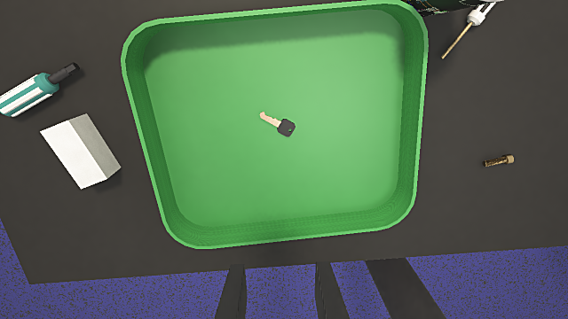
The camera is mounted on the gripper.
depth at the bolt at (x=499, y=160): 0.383 m
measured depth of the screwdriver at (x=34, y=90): 0.307 m
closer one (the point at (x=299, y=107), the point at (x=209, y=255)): The point at (x=299, y=107)
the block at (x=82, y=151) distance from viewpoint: 0.320 m
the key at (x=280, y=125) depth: 0.351 m
